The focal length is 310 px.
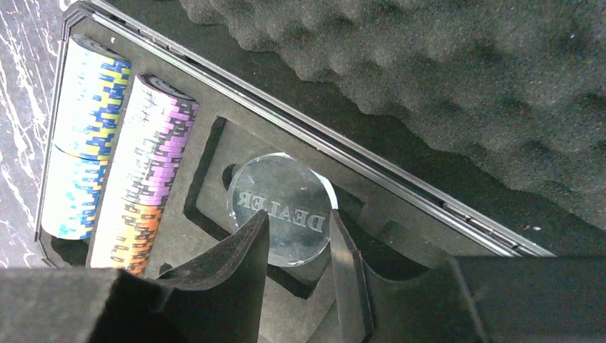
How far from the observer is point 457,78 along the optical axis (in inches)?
4.19

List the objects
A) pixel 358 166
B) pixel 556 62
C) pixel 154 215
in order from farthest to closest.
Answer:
pixel 154 215 → pixel 358 166 → pixel 556 62

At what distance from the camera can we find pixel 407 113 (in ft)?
0.432

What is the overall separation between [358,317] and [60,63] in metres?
0.232

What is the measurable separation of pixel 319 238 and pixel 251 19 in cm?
11.2

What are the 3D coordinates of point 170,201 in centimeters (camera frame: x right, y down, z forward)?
(-8.1, 1.6, 18.8)

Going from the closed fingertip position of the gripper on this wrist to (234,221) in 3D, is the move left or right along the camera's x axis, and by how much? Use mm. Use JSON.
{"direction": "left", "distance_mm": 39}

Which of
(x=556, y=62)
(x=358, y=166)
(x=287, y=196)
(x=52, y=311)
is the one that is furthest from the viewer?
(x=287, y=196)

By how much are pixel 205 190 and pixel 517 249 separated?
0.536ft

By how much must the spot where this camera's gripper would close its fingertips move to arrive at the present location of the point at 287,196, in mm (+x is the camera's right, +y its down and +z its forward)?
(-7, -8, 18)

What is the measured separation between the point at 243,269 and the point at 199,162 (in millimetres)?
102

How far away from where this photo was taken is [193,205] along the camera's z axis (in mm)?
194

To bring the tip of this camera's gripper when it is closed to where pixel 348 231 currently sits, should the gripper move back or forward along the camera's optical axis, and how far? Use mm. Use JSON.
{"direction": "back", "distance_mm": 39}

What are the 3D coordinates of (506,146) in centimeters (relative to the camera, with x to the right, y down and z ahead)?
(7.5, -1.0, 11.3)

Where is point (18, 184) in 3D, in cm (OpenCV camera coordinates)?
(-30.8, 1.0, 33.1)

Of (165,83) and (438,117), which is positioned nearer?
(438,117)

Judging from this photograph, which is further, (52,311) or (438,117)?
(438,117)

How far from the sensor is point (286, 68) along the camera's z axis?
0.490ft

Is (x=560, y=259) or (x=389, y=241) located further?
(x=389, y=241)

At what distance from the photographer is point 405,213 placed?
0.462 feet

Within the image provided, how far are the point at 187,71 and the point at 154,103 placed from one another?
0.025 metres

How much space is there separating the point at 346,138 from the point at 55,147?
0.601ft

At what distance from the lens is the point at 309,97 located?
0.471 ft

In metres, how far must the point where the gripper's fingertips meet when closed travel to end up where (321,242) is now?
0.026

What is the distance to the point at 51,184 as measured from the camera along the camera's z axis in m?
0.202

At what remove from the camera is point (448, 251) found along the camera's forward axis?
138 millimetres

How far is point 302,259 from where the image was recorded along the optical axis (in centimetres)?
17.1
